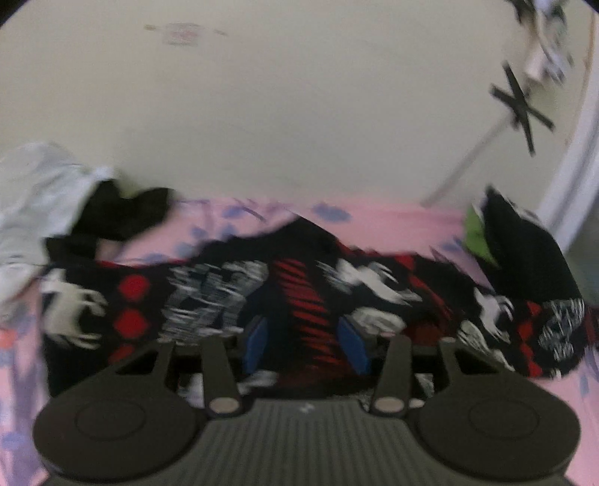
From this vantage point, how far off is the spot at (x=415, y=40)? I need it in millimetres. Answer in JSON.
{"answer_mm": 237}
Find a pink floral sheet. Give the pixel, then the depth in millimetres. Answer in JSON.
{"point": [382, 217], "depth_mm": 381}
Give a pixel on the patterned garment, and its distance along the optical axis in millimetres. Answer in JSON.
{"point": [300, 292], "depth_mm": 210}
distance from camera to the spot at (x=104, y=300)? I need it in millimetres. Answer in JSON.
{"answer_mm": 160}
